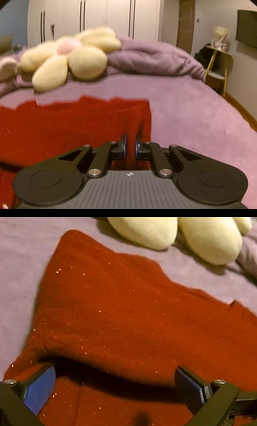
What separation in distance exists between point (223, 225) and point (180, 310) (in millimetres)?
342

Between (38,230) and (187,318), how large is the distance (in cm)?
26.2

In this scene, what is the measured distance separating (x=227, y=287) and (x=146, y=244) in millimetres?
203

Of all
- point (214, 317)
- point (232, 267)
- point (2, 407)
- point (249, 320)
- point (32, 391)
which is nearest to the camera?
point (2, 407)

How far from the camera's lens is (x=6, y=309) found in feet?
0.730

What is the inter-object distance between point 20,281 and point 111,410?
0.601ft

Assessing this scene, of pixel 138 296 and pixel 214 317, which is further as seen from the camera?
pixel 214 317

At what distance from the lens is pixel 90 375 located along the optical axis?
6.72 inches

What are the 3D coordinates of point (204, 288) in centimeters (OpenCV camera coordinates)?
(14.4, -6.0, 44.7)

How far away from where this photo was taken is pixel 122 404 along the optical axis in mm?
163

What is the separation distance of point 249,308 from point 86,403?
451 mm

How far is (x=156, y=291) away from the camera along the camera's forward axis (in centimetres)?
27.7

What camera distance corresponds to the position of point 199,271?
1.646 feet

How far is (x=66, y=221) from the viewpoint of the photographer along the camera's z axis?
16.48 inches

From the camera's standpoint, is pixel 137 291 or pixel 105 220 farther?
pixel 105 220

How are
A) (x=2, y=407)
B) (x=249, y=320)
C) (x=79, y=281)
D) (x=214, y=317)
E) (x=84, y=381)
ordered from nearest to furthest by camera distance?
(x=2, y=407), (x=84, y=381), (x=79, y=281), (x=214, y=317), (x=249, y=320)

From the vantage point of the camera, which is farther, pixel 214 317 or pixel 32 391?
pixel 214 317

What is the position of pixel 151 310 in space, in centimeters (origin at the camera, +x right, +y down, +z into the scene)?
(2.3, -1.1, 25.4)

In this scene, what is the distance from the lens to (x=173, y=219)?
0.495 meters

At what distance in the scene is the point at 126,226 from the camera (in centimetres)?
44.1

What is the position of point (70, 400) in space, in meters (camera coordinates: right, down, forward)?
(-0.037, 0.051, 0.151)

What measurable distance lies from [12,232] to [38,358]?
250 mm

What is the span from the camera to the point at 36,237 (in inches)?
13.24
